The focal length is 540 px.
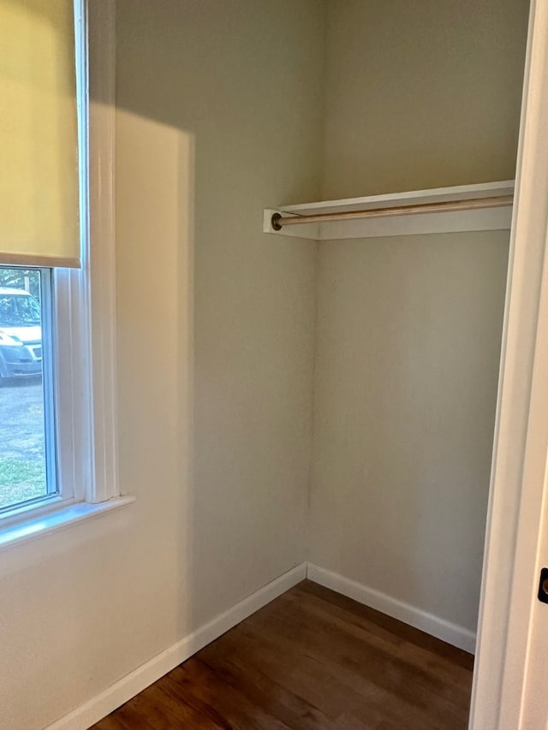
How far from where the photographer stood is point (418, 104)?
2.01 m

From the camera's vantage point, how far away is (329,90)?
2.25 meters

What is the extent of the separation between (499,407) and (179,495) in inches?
50.1

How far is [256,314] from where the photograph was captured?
2.10m

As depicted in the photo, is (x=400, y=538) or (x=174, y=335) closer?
(x=174, y=335)

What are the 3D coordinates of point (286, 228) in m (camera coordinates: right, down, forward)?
(0.05, -0.55, 2.15)

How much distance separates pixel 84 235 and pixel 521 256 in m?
1.15

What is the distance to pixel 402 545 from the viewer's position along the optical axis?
224cm

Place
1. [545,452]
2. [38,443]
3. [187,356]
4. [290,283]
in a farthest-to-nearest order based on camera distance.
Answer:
[290,283]
[187,356]
[38,443]
[545,452]

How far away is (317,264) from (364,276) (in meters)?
0.24

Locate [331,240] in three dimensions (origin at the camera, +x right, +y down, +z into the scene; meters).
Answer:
(0.24, -0.53, 2.29)

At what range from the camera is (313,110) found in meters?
2.22

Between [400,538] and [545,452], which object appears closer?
[545,452]

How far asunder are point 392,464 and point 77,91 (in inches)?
67.4

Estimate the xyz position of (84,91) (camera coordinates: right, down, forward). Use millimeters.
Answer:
(-510, -737, 1454)

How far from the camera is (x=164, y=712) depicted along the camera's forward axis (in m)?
1.76

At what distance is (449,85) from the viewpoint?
192cm

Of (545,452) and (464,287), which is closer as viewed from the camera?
(545,452)

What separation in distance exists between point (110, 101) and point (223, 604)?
1.83 metres

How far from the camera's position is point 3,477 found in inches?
59.3

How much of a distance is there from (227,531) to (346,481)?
0.58 meters

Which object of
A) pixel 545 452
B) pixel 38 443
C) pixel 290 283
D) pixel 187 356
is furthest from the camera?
pixel 290 283

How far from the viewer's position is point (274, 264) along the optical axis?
214 cm
